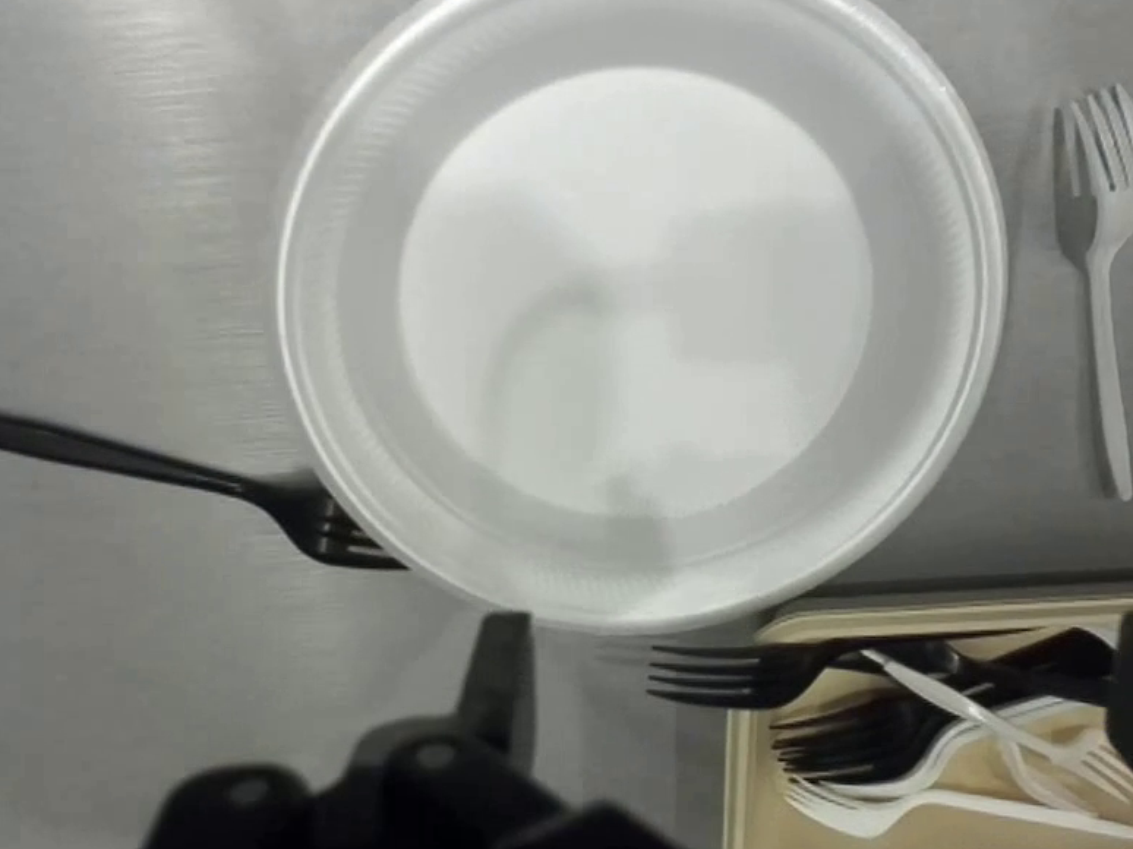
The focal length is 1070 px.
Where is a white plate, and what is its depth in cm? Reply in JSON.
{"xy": [636, 280], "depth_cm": 34.4}
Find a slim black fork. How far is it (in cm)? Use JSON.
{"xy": [160, 464], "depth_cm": 37.1}
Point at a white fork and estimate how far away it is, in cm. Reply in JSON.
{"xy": [1102, 294], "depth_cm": 36.0}
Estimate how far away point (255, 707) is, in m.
0.43
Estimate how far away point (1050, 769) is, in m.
0.45
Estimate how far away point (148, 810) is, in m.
0.46
